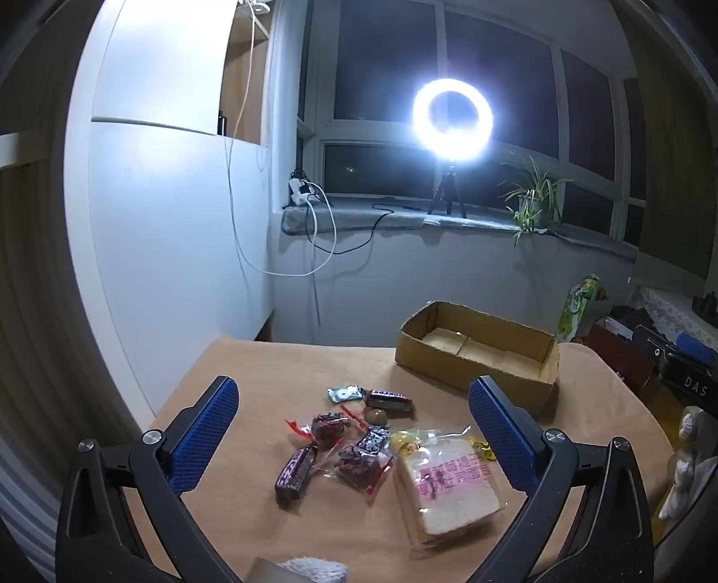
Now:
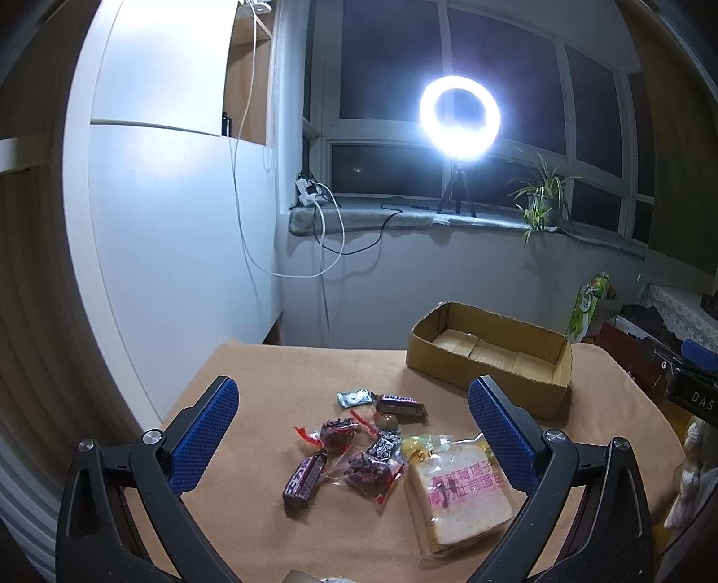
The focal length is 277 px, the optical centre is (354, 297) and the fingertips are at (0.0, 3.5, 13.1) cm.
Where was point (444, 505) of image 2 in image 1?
[432, 496]
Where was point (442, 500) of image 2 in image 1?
[430, 492]
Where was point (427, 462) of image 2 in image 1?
[415, 455]
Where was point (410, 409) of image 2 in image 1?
[399, 404]
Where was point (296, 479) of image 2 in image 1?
[288, 471]
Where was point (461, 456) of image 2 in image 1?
[449, 449]
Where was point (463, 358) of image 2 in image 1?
[451, 355]
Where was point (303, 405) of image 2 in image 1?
[293, 400]
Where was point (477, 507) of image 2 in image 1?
[465, 499]
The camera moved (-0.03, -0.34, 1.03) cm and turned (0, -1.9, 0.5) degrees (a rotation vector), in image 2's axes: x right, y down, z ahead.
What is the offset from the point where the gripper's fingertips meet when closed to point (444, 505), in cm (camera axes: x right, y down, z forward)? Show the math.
Same point in image 1: (432, 496)
Lens distortion: too large to triangulate
Estimated depth ≈ 18.4 cm
Right of the camera ≈ 8.0 cm
Down from the camera ≈ 18.5 cm
From the fingertips = (right, down, depth) - fingertips = (8.0, 18.5, 18.4) - (0.0, 3.5, 13.1) = (8.0, 15.0, 5.3) cm
Would closing now pinch that exact spot? no
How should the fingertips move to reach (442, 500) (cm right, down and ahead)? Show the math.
Same point in image 1: (430, 492)
Lens distortion: too large to triangulate
Estimated depth ≈ 18.9 cm
Right of the camera ≈ 7.9 cm
Down from the camera ≈ 18.2 cm
From the fingertips = (right, down, depth) - fingertips = (7.9, 18.2, 18.9) - (0.0, 3.5, 13.1) = (7.9, 14.7, 5.8) cm
Would closing now pinch that exact spot? no
